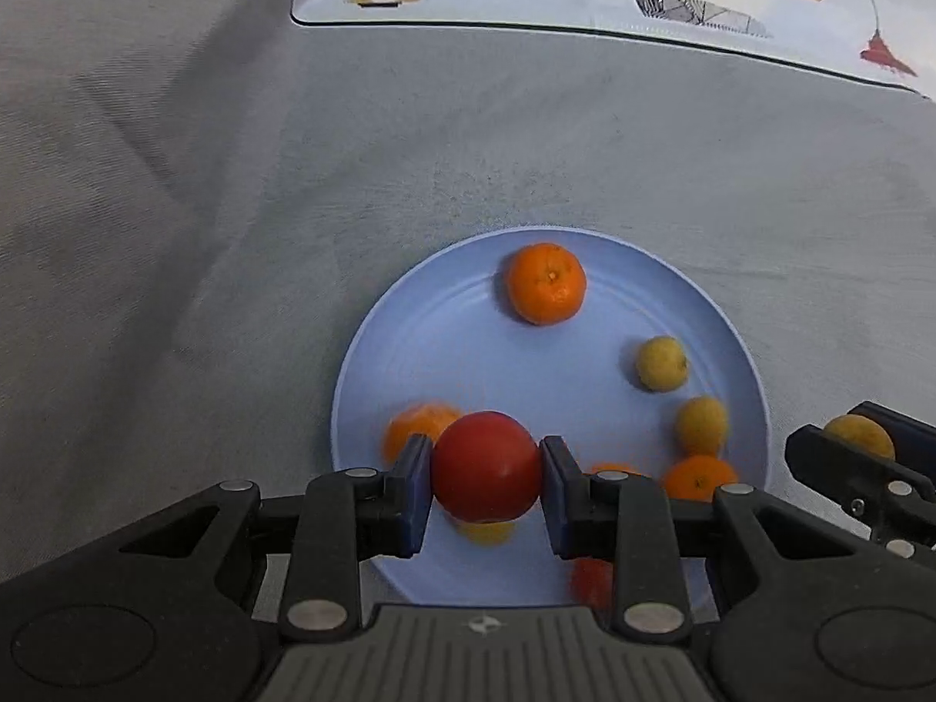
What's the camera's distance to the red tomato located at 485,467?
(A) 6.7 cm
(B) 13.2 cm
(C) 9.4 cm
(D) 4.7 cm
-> (B)
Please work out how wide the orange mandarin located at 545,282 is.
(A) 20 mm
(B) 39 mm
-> (B)
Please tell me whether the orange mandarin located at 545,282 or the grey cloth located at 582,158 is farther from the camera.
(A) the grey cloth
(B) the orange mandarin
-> (A)
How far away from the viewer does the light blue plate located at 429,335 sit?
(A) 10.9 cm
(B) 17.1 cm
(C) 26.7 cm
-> (C)
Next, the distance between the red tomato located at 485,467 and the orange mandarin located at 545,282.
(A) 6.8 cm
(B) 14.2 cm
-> (B)
